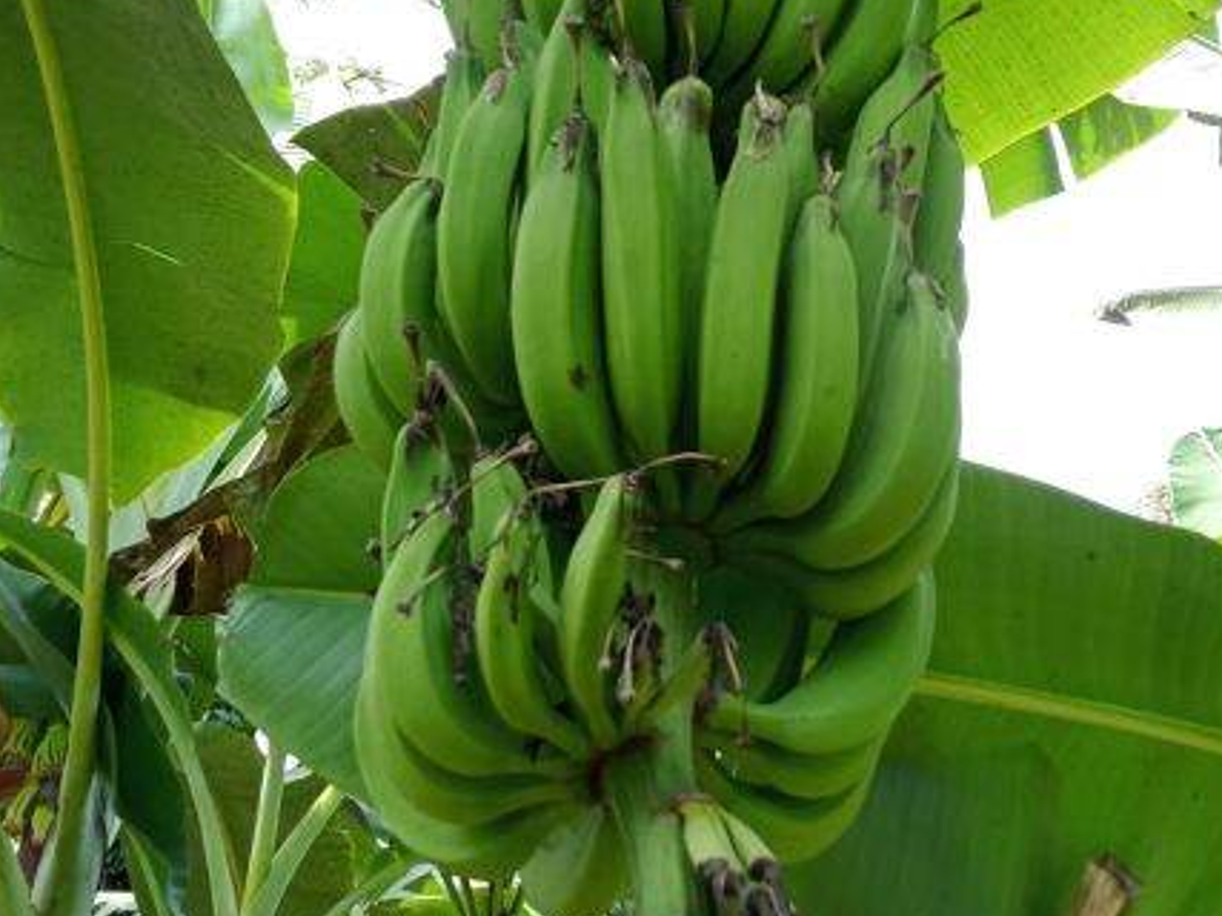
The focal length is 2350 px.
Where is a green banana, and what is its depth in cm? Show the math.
Pixel: (639, 267)
Edges: (628, 61), (648, 459)
Size in pixels = sqrt((648 - 628)^2 + (459 - 61)^2) = 399 px
Actual size ≈ 17.5 cm
Distance = focal length * actual size / size in pixels = 2350 * 17.5 / 399 = 103.1 cm
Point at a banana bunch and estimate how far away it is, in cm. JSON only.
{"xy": [665, 416], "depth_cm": 104.1}
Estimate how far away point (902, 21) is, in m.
1.232
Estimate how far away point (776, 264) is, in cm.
103.6
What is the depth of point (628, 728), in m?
0.963
